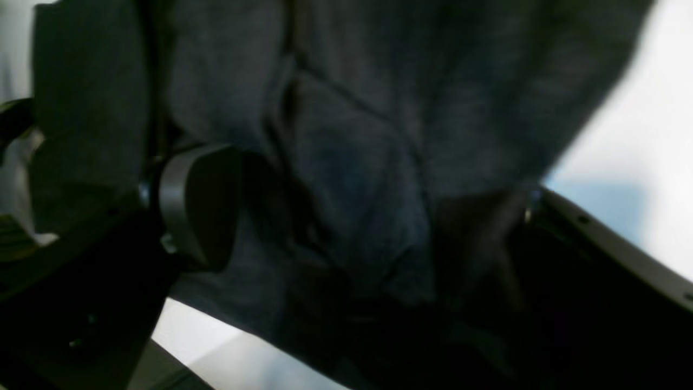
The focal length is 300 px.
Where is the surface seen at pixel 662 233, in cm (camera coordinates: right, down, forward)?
(9.6, 1.2, 8.9)

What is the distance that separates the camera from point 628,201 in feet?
0.305

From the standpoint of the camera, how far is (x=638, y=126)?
9.1 centimetres

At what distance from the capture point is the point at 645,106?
0.293ft

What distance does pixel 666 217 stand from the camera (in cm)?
8.9

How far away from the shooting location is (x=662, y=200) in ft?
0.292

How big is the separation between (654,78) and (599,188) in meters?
0.035

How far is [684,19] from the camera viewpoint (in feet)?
0.269

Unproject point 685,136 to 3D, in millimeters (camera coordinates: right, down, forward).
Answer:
(99, -17, 85)

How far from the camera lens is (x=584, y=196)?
9.8cm

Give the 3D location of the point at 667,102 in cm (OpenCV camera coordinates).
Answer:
(9.5, -2.8, 8.6)

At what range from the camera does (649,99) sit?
8.8cm

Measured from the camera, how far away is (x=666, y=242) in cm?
8.9
